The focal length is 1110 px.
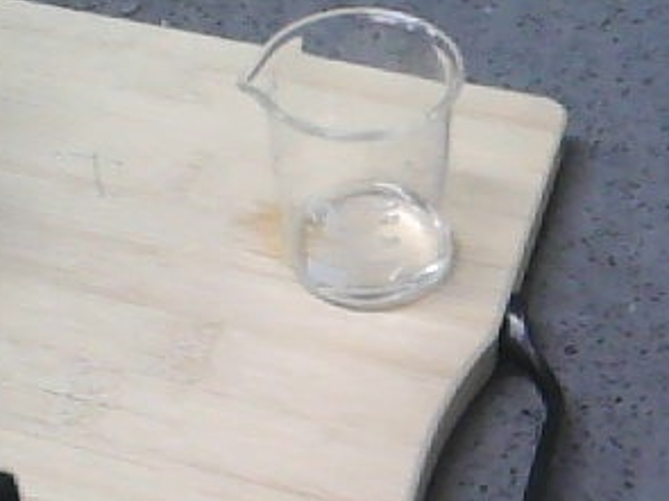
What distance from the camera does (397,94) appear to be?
0.271 m

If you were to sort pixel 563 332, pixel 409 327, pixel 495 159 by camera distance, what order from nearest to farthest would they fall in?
pixel 409 327, pixel 563 332, pixel 495 159

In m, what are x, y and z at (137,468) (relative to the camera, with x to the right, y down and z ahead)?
(-0.043, 0.048, 0.249)

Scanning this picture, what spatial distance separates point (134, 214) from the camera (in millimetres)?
309

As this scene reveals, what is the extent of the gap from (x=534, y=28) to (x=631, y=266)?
12.2 centimetres

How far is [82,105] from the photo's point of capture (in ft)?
1.131

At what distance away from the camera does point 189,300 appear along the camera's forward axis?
11.21 inches

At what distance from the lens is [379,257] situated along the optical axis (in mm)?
268

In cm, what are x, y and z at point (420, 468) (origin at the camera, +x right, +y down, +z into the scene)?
(1.9, 4.8, 24.6)

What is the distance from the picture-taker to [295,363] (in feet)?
0.879

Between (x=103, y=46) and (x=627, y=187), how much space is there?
173 mm

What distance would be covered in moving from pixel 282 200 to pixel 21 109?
0.115m

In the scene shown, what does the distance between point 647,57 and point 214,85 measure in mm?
152

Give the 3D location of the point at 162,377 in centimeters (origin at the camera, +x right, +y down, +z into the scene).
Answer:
(-4.1, 3.0, 26.7)

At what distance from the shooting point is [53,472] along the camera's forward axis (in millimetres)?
250

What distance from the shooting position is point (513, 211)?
30.3cm

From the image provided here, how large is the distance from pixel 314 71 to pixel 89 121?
0.325ft

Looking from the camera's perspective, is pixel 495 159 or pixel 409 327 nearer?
pixel 409 327

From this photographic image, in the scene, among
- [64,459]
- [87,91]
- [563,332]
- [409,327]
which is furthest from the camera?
[87,91]

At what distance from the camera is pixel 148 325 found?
0.916 feet

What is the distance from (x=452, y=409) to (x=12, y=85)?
0.590 feet

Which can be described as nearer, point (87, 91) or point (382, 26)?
point (382, 26)

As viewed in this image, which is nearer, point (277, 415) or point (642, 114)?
point (277, 415)
